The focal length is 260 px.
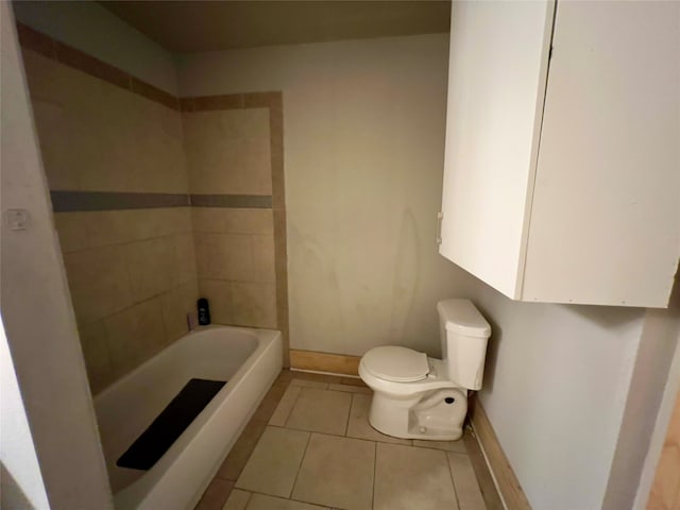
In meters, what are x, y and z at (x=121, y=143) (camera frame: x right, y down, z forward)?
(-1.22, -0.62, 1.47)

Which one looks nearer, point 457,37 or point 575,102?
point 575,102

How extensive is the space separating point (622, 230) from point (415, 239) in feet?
4.18

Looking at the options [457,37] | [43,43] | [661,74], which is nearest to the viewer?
[661,74]

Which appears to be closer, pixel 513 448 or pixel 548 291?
pixel 548 291

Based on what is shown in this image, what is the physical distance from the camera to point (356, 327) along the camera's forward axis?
1958mm

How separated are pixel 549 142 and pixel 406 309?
1512mm

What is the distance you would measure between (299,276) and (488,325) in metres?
1.25

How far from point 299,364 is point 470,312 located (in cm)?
133

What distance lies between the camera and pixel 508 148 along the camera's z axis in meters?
0.57

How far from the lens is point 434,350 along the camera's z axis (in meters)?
1.89

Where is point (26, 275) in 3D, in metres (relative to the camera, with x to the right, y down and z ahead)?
(-0.67, 0.04, 0.56)

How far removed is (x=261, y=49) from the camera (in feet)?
5.72

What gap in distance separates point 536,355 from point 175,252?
7.04ft

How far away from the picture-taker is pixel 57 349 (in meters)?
0.62

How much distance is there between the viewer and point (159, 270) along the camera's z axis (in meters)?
1.75

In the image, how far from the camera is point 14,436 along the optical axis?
587 millimetres

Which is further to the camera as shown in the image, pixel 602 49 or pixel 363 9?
pixel 363 9

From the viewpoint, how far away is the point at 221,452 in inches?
52.6

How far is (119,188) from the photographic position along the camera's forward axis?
147 centimetres

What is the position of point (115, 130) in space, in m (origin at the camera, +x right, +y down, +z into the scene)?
(-1.23, -0.68, 1.44)

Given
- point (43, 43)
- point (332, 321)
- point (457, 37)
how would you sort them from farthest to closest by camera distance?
point (332, 321) → point (43, 43) → point (457, 37)

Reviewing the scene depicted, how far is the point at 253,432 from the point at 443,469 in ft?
3.41
